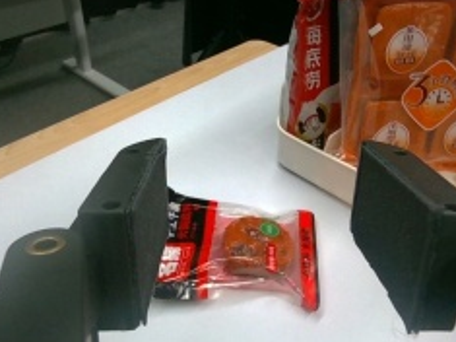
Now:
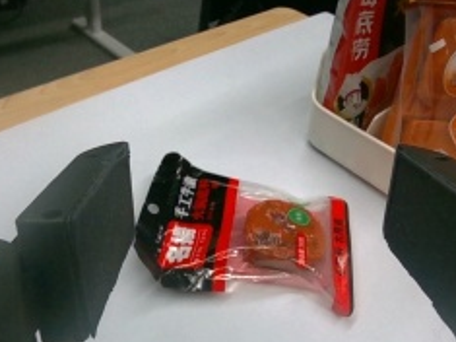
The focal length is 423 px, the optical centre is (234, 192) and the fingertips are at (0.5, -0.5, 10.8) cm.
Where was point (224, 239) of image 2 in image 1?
[205, 254]
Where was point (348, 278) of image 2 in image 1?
[314, 279]
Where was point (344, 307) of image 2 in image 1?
[312, 304]
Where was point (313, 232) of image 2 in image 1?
[282, 241]
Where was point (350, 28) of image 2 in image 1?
[300, 64]
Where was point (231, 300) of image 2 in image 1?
[215, 305]
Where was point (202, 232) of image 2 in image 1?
[186, 249]
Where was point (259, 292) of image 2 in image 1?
[238, 296]
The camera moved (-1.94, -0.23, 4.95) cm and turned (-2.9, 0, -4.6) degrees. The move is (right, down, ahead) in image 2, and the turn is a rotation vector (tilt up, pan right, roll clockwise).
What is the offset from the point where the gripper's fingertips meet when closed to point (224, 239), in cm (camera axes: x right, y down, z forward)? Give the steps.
Match in image 1: (205, 254)
Lens distortion: small
Without the rotation = (205, 254) rotated by (2.9, 0, 4.6) degrees = (201, 230)
Shift in x = 201 − 224 = -23 px
Pixels from centre = 201 − 234 = -33 px
Depth = (focal length × move right − pixels from centre × move ahead) / shift = (423 × (-1.94) − (-33) × 4.95) / (-23) = (-820.62 − (-163.35)) / (-23) = -657.27 / (-23) = 28.6 cm
Right of the camera = (x − centre x) × depth / focal length = (224 − 234) × 28.6 / 423 = -0.7 cm
Down from the camera = (y − centre y) × depth / focal length = (239 − 192) × 28.6 / 423 = 3.2 cm
From the fingertips = (right, down, depth) − fingertips = (-0.7, 3.2, 28.6) − (0.5, -0.5, 10.8) = (-1.2, 3.7, 17.8) cm
Between the fingers? no
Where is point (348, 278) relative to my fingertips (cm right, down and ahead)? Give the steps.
Match in image 1: (314, 279)
Lens distortion: small
Without the rotation = (314, 279) rotated by (2.9, 0, 4.6) degrees = (307, 263)
Shift in x = 307 − 348 = -41 px
Pixels from centre = 307 − 234 = 73 px
Depth = (focal length × move right − pixels from centre × move ahead) / shift = (423 × (-1.94) − 73 × 4.95) / (-41) = (-820.62 − 361.35) / (-41) = -1181.97 / (-41) = 28.8 cm
Right of the camera = (x − centre x) × depth / focal length = (348 − 234) × 28.8 / 423 = 7.8 cm
Down from the camera = (y − centre y) × depth / focal length = (278 − 192) × 28.8 / 423 = 5.9 cm
From the fingertips = (right, down, depth) − fingertips = (7.8, 5.9, 28.8) − (0.5, -0.5, 10.8) = (7.3, 6.4, 18.0) cm
Between the fingers? no
